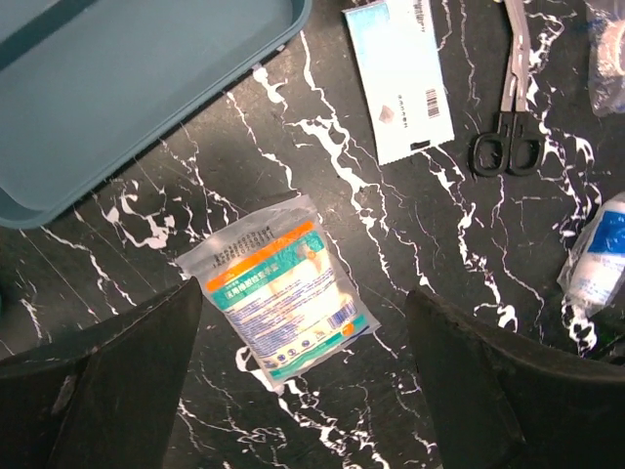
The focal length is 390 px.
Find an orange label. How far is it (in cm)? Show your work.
Pixel: (280, 243)
Edges: (207, 288), (312, 224)
Size in the image = √((312 - 207)² + (288 - 224)²) = 123 px
Actual size ≈ 8.0 cm
Depth = focal length × actual size / size in the image = 390 × 8.0 / 123 = 25.4 cm
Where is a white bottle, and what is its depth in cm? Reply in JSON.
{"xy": [598, 276], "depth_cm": 30.8}
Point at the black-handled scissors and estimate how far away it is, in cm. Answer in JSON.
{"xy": [513, 141], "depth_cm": 28.4}
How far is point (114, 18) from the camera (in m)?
0.213
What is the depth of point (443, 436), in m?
0.105
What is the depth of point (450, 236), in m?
0.297
